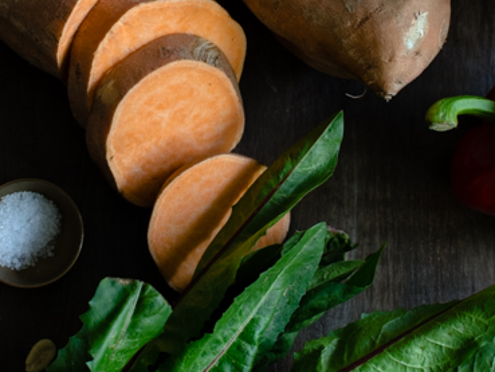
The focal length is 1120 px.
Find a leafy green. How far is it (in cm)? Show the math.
Pixel: (254, 224)
Opposite edges: (160, 345), (340, 112)
Size in pixels = √((340 − 160)² + (345 − 112)²) = 294 px
Actual size ≈ 12.5 cm
Depth = focal length × actual size ÷ size in pixels = 1120 × 12.5 ÷ 294 = 47.6 cm
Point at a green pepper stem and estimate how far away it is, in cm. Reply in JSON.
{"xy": [478, 109], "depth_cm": 50.0}
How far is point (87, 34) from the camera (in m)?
0.487
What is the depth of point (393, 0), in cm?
47.5
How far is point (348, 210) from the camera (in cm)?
53.4
